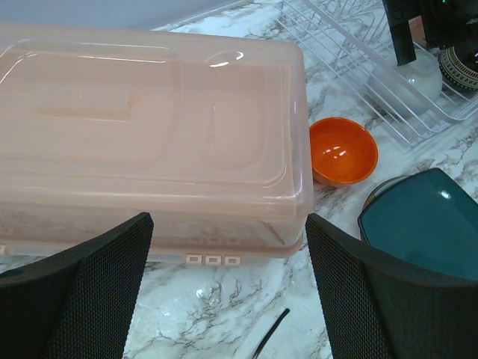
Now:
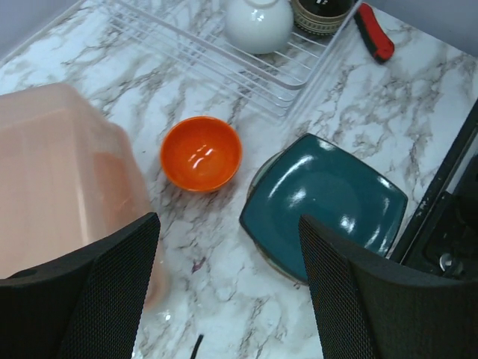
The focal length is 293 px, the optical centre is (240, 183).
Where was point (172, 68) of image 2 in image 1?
[319, 74]
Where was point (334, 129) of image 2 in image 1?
[456, 175]
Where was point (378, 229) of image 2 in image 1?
out of view
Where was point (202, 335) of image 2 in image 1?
[288, 309]
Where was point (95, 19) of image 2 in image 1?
[263, 14]
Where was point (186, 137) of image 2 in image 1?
[326, 132]
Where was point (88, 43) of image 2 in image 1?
[252, 31]
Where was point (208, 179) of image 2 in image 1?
[334, 175]
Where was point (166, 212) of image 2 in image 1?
hidden
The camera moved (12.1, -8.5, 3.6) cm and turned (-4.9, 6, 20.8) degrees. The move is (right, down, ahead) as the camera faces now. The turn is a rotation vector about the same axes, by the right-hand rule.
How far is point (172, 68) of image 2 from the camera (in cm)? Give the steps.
In image 1: (319, 74)
Lens distortion: small
Corrected for the turn = (319, 74) rotated by (4.9, -6, -20.8) degrees = (241, 31)
Shift in x = 241 − 172 = 69 px
Pixels from centre = 241 − 240 = 1 px
Depth = (focal length × move right − pixels from centre × move ahead) / shift = (293 × 12.1 − 1 × 3.6) / 69 = (3545.3 − 3.6) / 69 = 3541.7 / 69 = 51.3 cm
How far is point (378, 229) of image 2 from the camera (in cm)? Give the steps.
In image 1: out of view, so can't triangulate
Depth by eye ≈ 38.1 cm
